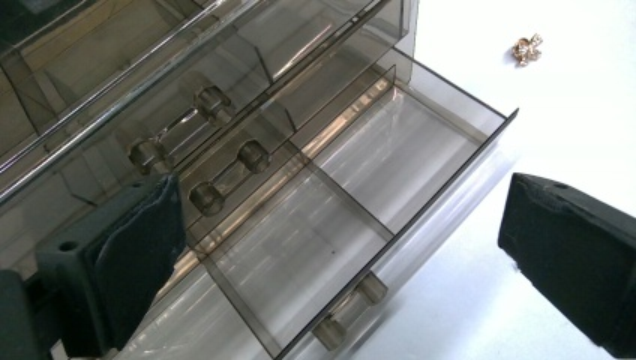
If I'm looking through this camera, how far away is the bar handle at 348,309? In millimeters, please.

Estimated at 139 mm.

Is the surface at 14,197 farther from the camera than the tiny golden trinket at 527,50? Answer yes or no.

no

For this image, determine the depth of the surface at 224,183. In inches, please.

I'd say 5.1 in.

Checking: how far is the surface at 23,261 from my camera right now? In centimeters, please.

Roughly 9.0 cm.

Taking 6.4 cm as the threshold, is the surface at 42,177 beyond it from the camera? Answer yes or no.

yes

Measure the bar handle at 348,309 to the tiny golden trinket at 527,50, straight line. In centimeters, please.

Just about 17.6 cm.

